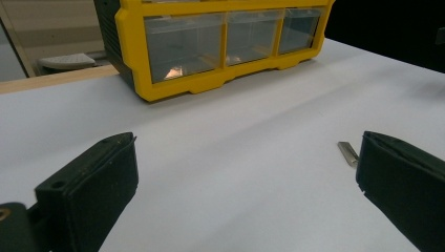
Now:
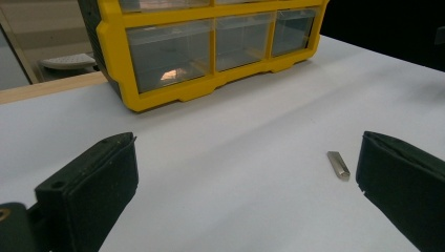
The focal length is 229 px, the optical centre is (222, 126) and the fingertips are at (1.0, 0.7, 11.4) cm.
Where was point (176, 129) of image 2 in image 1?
[188, 119]
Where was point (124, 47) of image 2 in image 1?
[141, 35]
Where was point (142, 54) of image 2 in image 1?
[157, 43]
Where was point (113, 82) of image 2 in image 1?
[126, 71]
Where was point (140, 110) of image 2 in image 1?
[152, 100]
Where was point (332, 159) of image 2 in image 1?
[343, 148]
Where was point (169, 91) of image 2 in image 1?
[181, 83]
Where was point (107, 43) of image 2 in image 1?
[125, 30]
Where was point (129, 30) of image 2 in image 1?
[147, 19]
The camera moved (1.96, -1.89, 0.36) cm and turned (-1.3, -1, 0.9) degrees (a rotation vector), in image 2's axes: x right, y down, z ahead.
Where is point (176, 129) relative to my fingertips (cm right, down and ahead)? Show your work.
Match in image 1: (188, 119)
Lens distortion: small
Corrected for the turn = (188, 119) rotated by (1.3, 1, -0.9) degrees = (192, 114)
Disparity in x = 192 - 176 = 16 px
Pixels from centre = 192 - 222 = -30 px
Depth = (focal length × move right - pixels from centre × move ahead) / disparity = (229 × 1.96 - (-30) × 0.36) / 16 = (448.84 - (-10.8)) / 16 = 459.64 / 16 = 28.7 cm
Right of the camera = (x - centre x) × depth / focal length = (176 - 222) × 28.7 / 229 = -5.8 cm
Down from the camera = (y - centre y) × depth / focal length = (129 - 126) × 28.7 / 229 = 0.4 cm
Offset = (right, down, depth) - fingertips = (-5.8, 0.4, 28.7) - (1.0, 0.7, 11.4) = (-6.8, -0.3, 17.3) cm
Between the fingers? no
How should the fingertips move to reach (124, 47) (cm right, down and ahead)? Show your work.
Match in image 1: (141, 35)
Lens distortion: small
Corrected for the turn = (141, 35) rotated by (1.3, 1, -0.9) degrees = (143, 31)
Disparity in x = 143 - 124 = 19 px
Pixels from centre = 143 - 222 = -79 px
Depth = (focal length × move right - pixels from centre × move ahead) / disparity = (229 × 1.96 - (-79) × 0.36) / 19 = (448.84 - (-28.44)) / 19 = 477.28 / 19 = 25.1 cm
Right of the camera ≈ -10.9 cm
Down from the camera ≈ -8.7 cm
Offset = (right, down, depth) - fingertips = (-10.9, -8.7, 25.1) - (1.0, 0.7, 11.4) = (-11.9, -9.4, 13.7) cm
Between the fingers? no
